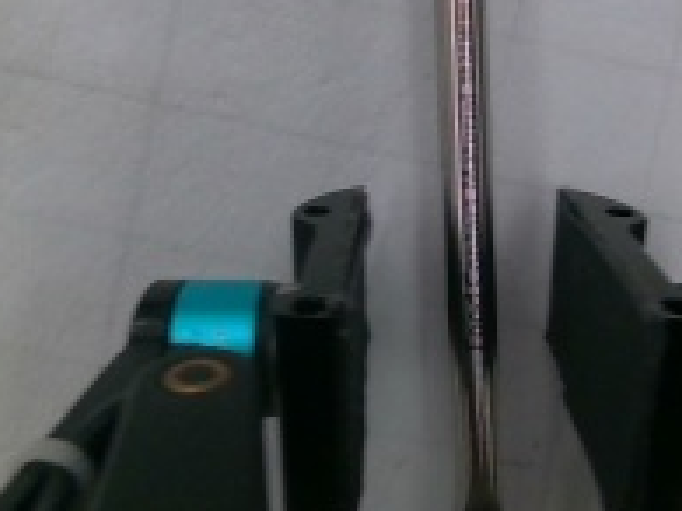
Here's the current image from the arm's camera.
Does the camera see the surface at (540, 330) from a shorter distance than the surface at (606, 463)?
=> No
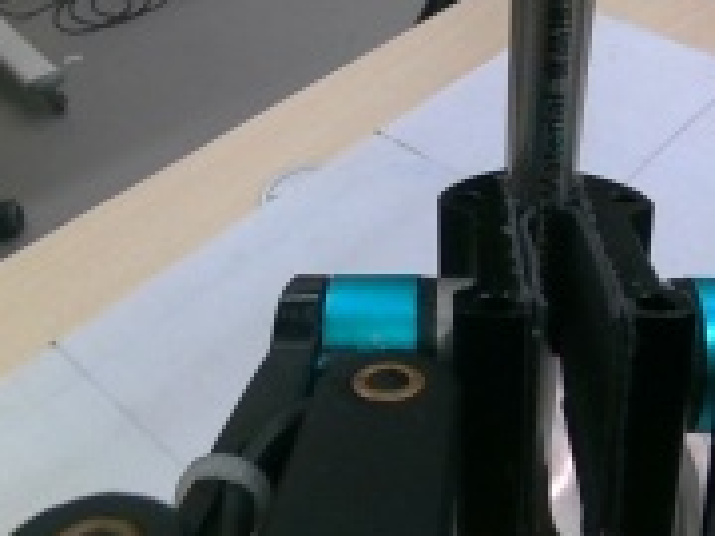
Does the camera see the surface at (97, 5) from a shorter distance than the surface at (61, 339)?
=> No
